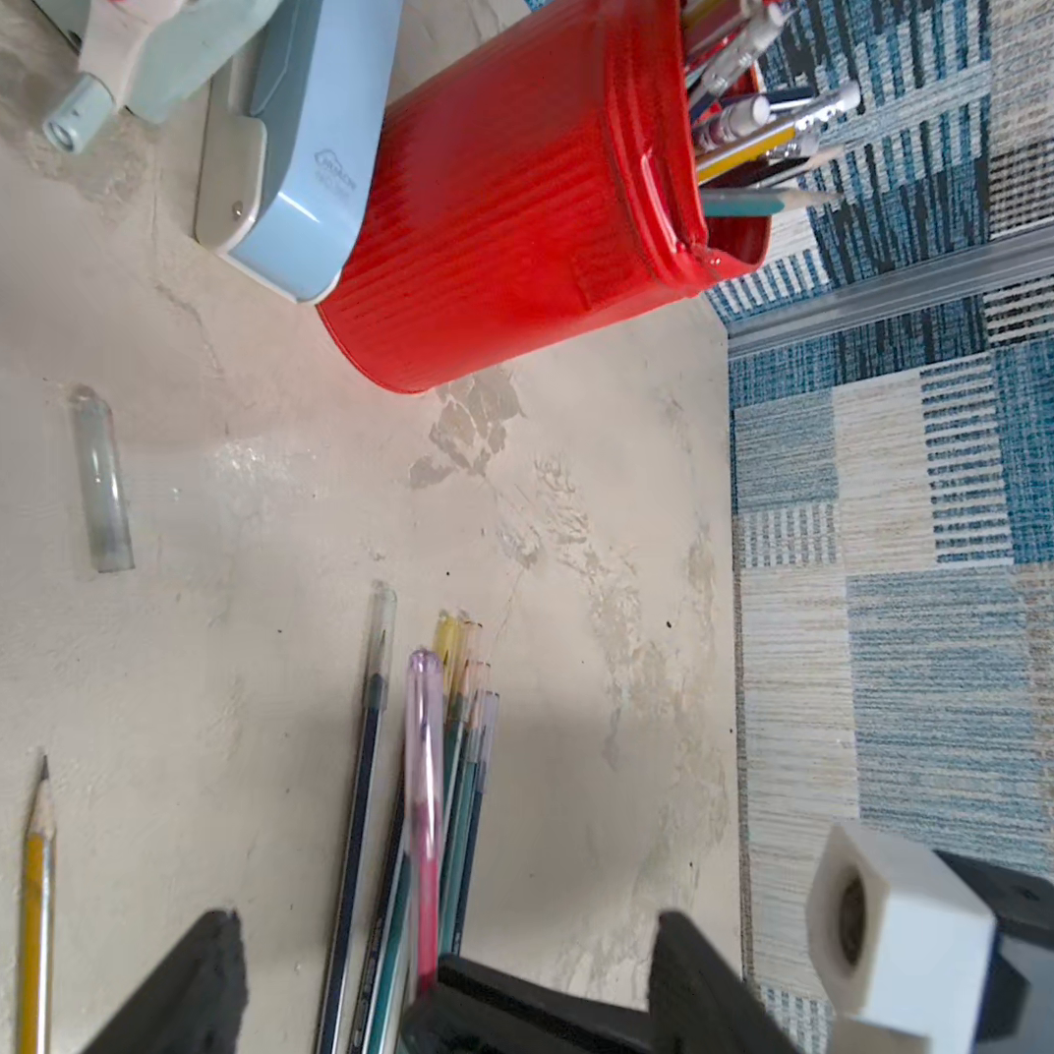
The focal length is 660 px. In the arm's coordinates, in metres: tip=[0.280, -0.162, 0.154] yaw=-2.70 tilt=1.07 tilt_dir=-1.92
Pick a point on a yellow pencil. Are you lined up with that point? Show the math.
Yellow pencil: pixel (40, 833)
Spot straight below the gripper: (452, 945)
Error right in the image ≈ -0.004 m
Error up in the image ≈ 0.003 m
Image right, in the arm's axes = (cos(yaw), sin(yaw)) = (cos(-2.70), sin(-2.70)) = (-0.904, -0.427)
Image up, in the arm's axes = (-sin(yaw), cos(yaw)) = (0.427, -0.904)
Move = error right · image right + error up · image up = -0.004 · (-0.904, -0.427) + 0.003 · (0.427, -0.904) = (0.005, -0.001) m
Goal = tip + move = (0.280, -0.162) + (0.005, -0.001) = (0.285, -0.163) m
Length of the move = √(0.005² + (-0.001)²) = 0.005 m
Lined up (within 0.02 m)? 0.005 < 0.02, so yes
